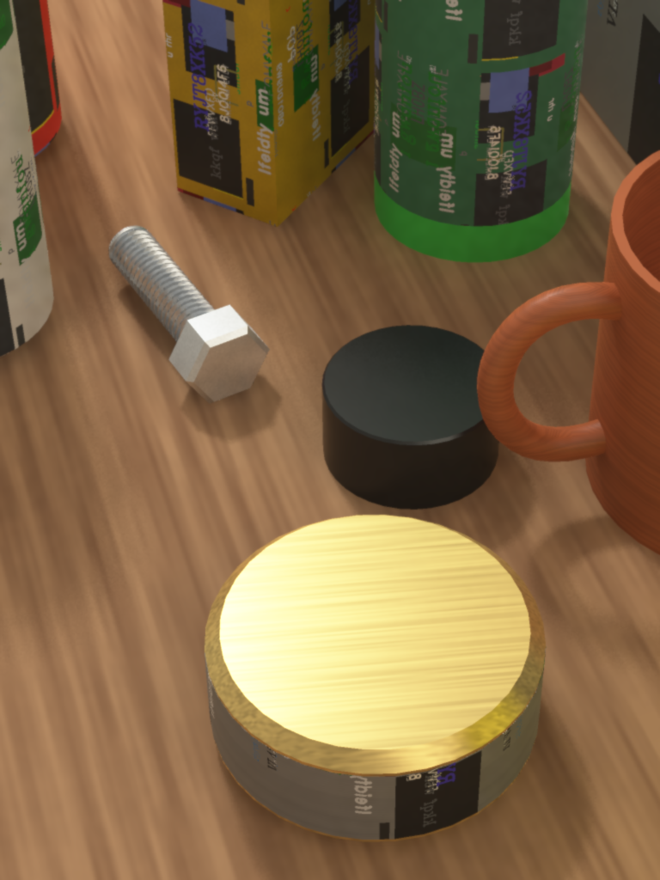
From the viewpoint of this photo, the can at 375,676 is 46.8 cm away.
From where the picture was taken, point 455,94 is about 59.8 cm away.
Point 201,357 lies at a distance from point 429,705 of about 15.8 cm.
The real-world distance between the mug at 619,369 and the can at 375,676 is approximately 11.5 cm.
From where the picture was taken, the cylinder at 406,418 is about 54.7 cm away.
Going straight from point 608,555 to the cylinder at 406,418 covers 6.9 cm.
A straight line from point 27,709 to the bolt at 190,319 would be 13.7 cm long.
